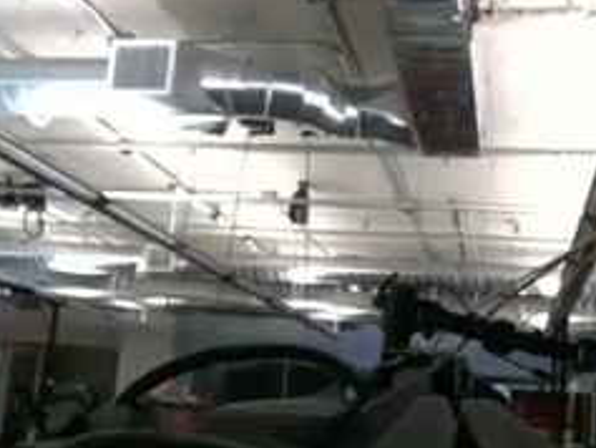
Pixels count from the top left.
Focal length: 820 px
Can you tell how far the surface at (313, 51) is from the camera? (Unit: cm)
374.9
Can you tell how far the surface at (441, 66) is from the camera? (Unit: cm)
320.5
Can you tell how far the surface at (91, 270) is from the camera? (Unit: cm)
565.6
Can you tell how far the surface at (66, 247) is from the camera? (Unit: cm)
570.0
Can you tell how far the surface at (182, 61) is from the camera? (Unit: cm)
354.6
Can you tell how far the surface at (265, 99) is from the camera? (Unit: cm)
357.3
